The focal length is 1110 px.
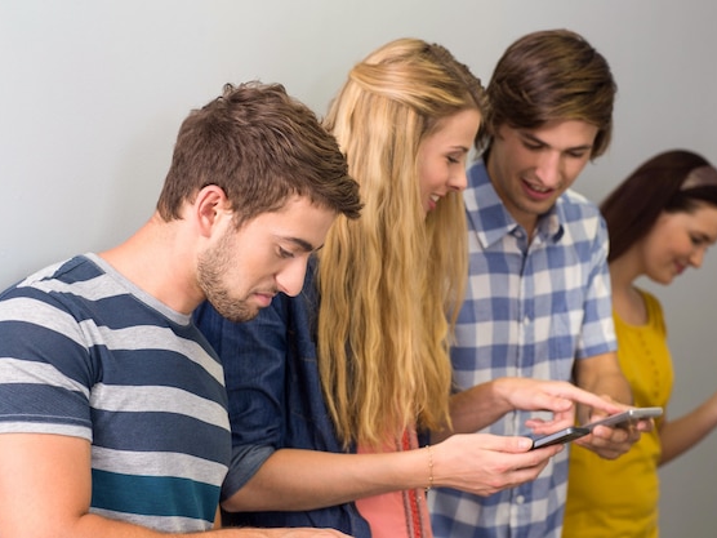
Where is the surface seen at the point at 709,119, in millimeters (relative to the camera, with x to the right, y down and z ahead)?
(977, -416, 3077)

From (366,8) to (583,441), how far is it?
2.87ft

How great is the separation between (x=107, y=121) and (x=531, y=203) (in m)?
0.85

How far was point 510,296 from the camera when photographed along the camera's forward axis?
208 cm

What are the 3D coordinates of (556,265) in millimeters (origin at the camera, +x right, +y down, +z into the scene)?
(381, -7, 2136)

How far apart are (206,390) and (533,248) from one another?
917 mm

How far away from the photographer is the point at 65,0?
1456 mm

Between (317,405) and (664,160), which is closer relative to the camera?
(317,405)

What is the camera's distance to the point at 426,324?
1799 mm

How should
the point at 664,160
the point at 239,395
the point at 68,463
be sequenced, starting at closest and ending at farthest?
the point at 68,463
the point at 239,395
the point at 664,160

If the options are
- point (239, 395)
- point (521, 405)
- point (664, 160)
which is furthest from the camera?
point (664, 160)

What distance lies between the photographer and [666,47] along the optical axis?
2.85 meters

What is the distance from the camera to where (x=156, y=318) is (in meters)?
1.30

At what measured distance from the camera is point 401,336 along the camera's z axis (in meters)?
1.69

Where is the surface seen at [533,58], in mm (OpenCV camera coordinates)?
(321, -386, 2035)

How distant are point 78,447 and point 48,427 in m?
0.04

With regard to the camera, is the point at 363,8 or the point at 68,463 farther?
the point at 363,8

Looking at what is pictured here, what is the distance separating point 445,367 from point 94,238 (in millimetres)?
604

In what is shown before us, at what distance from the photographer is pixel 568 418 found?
6.28 ft

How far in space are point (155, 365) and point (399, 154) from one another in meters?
0.54

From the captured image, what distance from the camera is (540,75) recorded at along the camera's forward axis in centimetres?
202

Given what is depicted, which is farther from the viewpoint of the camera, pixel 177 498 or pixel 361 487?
pixel 361 487

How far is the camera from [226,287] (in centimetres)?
131
